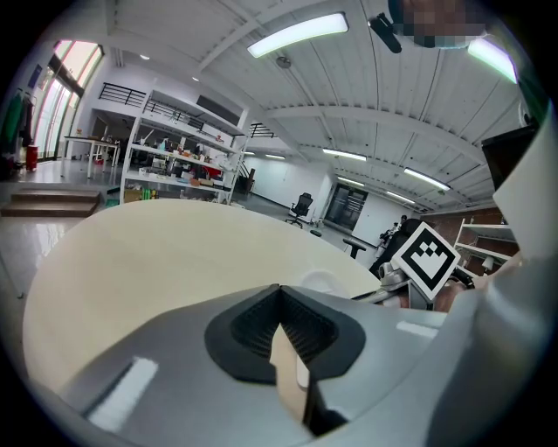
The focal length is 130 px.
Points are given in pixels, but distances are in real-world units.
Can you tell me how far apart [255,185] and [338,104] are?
4962 mm

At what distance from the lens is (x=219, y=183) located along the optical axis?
2.38m

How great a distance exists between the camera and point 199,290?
192 millimetres

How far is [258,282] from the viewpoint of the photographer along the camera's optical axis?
0.899 feet

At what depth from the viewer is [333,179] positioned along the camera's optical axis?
522.6 cm

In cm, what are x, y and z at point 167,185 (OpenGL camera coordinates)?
(-276.0, 92.2, -260.7)

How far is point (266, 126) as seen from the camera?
310.0 centimetres

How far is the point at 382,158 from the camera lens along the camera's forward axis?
117.30 inches

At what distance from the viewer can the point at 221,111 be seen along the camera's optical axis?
5484 millimetres

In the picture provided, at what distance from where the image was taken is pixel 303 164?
16.605 feet

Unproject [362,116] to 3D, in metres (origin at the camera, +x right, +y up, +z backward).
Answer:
(1.465, 1.848, -1.683)

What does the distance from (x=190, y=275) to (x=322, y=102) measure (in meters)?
3.17

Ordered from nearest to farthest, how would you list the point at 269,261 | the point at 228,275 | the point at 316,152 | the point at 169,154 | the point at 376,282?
the point at 228,275
the point at 269,261
the point at 376,282
the point at 169,154
the point at 316,152

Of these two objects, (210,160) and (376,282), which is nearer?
(376,282)

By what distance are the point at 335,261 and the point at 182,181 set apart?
243.9cm

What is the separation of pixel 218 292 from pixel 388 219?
21.483 ft

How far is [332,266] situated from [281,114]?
3490 millimetres

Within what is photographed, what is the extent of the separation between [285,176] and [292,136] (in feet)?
5.80

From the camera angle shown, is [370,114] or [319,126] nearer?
[370,114]

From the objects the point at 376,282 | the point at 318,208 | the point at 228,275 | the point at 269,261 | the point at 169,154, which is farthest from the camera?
the point at 318,208

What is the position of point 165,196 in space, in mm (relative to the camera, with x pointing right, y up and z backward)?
(-2095, 495, -1960)

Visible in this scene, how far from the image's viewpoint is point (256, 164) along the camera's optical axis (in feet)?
19.78

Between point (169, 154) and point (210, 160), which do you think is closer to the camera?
point (169, 154)
